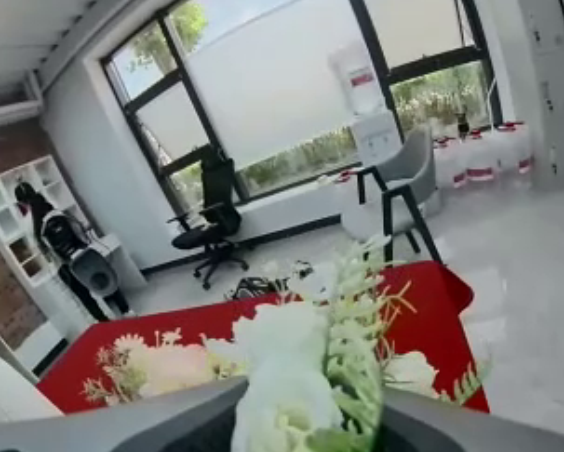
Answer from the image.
Input: What is the true 3D distance from the point at column 228, row 170 to the point at column 270, row 149?
a. 0.9 m
b. 0.5 m
Output: b. 0.5 m
Input: What's the as-the-crow-flies distance from the point at column 108, row 73 to the point at column 477, row 101?
a. 3.9 m
b. 2.2 m
c. 0.7 m
d. 1.3 m
Output: a. 3.9 m
Input: Now find how far the point at column 105, row 242 is from the point at column 75, row 201.
a. 0.7 m
b. 1.2 m
Output: a. 0.7 m
Input: Which is closest to the camera between the point at column 105, row 242 and the point at column 477, row 101?
a. the point at column 477, row 101
b. the point at column 105, row 242
Output: a. the point at column 477, row 101
Input: distance from camera to the point at column 270, row 149?
a. 1.8 m
b. 2.9 m
c. 4.8 m
Output: b. 2.9 m
Input: I need to know which is nearer the camera, the point at column 62, row 239 or the point at column 75, row 201.
a. the point at column 62, row 239
b. the point at column 75, row 201
Output: a. the point at column 62, row 239
Input: Checking: how far is the point at column 108, row 73 from my camera right now?
a. 11.1 m
b. 5.6 m
c. 2.9 m
d. 21.7 m
Output: c. 2.9 m
